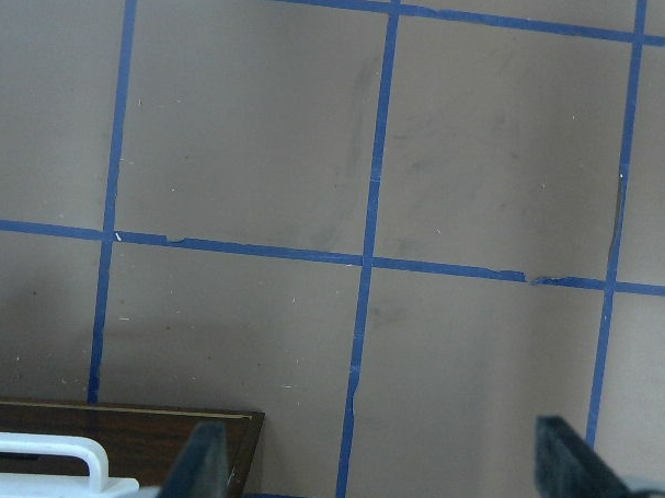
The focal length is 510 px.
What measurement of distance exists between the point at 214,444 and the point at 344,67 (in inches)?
16.32

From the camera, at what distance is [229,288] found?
488 millimetres

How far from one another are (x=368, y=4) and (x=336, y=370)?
0.350 m

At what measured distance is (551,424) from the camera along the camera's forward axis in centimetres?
13.6

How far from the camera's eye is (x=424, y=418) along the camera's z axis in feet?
1.630

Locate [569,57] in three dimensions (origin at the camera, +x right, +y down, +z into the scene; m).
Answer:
(0.228, -0.185, 0.485)

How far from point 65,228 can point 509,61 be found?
451mm

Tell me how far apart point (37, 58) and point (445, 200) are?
404 millimetres

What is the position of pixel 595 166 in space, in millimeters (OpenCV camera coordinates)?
(255, -80, 490)

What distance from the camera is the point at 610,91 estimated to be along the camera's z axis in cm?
48.7

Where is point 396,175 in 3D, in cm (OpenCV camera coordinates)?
(6.1, -7.0, 48.6)

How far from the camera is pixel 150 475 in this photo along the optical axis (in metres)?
0.380

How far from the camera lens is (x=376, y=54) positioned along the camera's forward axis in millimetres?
480

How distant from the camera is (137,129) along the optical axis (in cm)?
47.8

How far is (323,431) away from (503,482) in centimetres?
18.4

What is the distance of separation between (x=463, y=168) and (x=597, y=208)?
0.451 ft

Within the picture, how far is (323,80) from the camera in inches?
18.92

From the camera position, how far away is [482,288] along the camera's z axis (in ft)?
1.617
